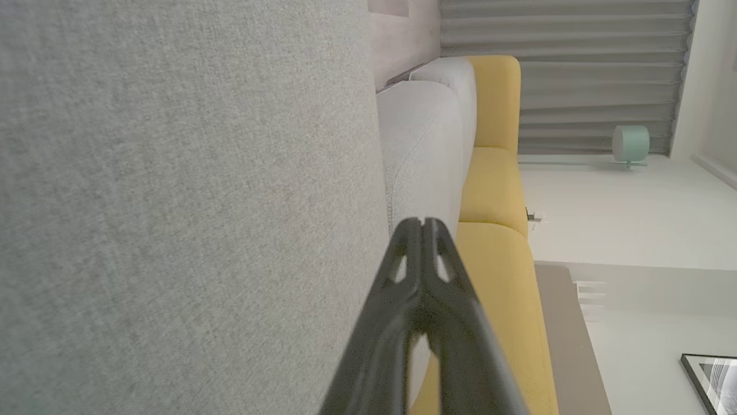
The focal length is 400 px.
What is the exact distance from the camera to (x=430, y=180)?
2.737 ft

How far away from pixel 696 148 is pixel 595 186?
1282 mm

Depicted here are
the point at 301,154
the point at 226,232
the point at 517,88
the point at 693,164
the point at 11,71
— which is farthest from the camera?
the point at 693,164

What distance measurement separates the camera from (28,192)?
113 millimetres

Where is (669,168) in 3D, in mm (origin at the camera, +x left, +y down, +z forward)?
(-2472, -319, 2980)

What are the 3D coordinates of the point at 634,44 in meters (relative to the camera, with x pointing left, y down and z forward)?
(-2.200, -1.355, 3.013)

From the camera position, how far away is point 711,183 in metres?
2.614

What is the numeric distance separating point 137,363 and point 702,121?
13.727ft

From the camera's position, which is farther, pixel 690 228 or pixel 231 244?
pixel 690 228

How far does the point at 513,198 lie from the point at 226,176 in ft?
6.282

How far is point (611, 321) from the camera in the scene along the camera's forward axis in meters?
1.813

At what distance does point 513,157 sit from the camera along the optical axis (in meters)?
2.589

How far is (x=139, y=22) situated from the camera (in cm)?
14.2

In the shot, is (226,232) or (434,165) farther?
(434,165)

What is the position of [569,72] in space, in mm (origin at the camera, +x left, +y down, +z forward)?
(-1739, -1171, 3245)

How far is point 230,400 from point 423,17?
2.737m

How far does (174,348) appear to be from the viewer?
0.159 metres

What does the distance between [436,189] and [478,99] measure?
2031 millimetres

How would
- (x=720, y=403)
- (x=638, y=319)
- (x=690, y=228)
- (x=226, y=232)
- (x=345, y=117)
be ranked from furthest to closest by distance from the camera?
(x=690, y=228), (x=638, y=319), (x=720, y=403), (x=345, y=117), (x=226, y=232)

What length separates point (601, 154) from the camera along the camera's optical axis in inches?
135.36

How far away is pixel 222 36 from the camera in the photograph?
180mm

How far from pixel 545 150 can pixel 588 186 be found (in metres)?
0.876
